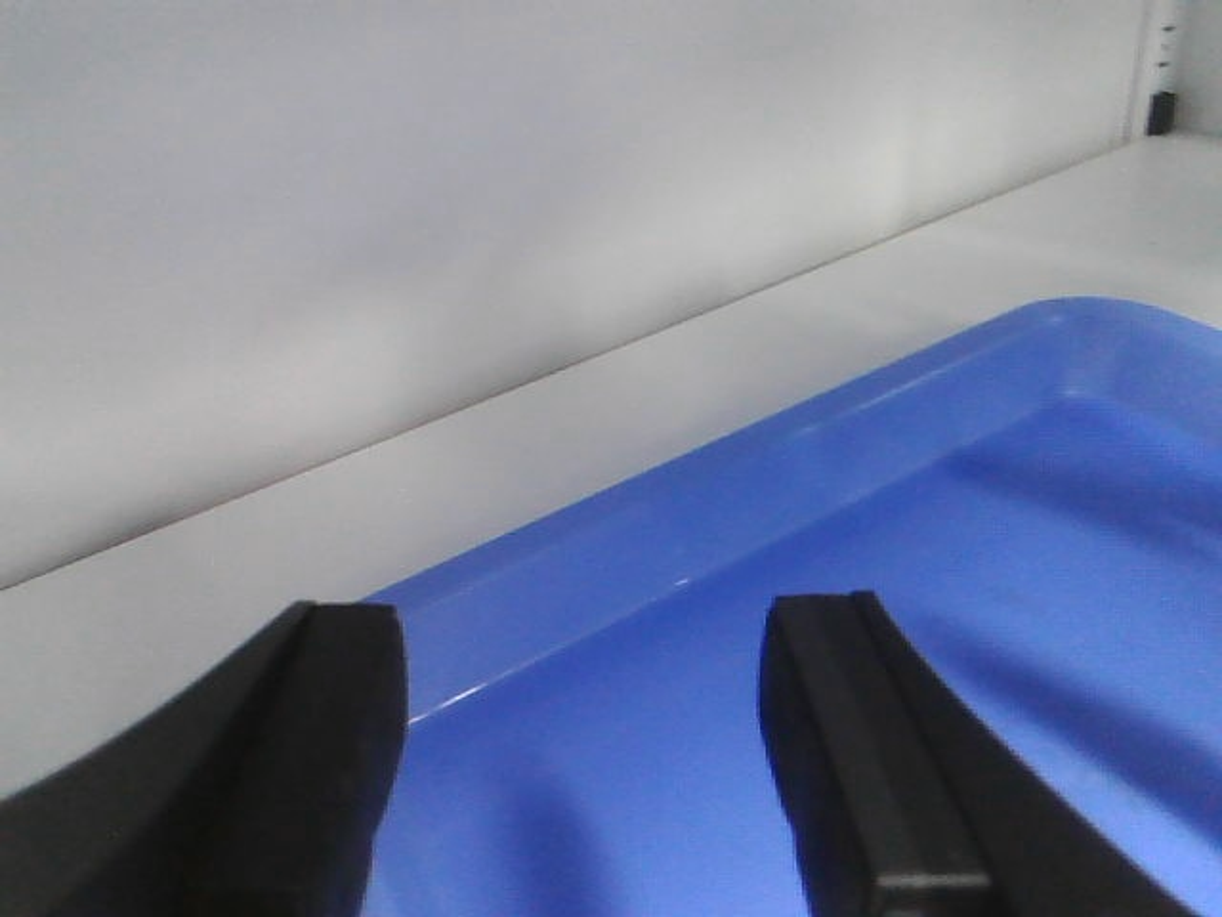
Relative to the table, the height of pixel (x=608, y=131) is 9.6 cm.
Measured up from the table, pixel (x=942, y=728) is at 14.0 cm.
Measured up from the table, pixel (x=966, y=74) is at 7.0 cm.
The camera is 21.3 cm above the table.
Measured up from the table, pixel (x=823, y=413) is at 3.4 cm.
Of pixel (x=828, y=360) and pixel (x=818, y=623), pixel (x=828, y=360) is lower.
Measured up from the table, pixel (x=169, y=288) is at 8.7 cm.
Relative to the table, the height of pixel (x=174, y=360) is 6.1 cm.
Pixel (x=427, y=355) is 2.7 cm above the table.
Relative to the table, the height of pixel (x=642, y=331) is 0.0 cm.
